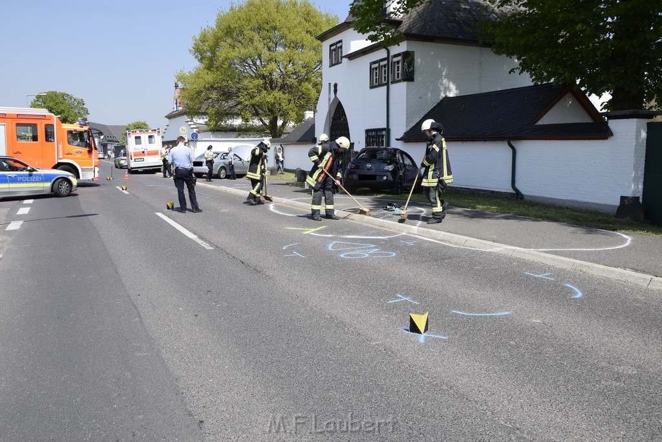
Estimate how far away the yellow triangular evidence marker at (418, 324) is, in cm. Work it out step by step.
Edge pixels: (418, 314), (418, 333)
Actual size across the view: about 16.9 cm
Apparent size = 333 - 314 = 19 px
Focal length: about 570 px
Distance = focal length * actual size / apparent size = 570 * 16.9 / 19 = 507.0 cm
